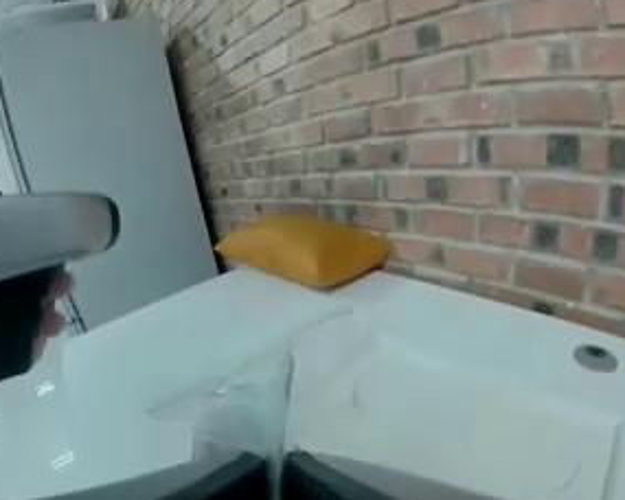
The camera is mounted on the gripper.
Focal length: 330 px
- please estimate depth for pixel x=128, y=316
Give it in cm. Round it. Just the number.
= 63
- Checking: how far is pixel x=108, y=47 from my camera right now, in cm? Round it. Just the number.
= 80
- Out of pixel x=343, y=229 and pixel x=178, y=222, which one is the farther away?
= pixel x=178, y=222
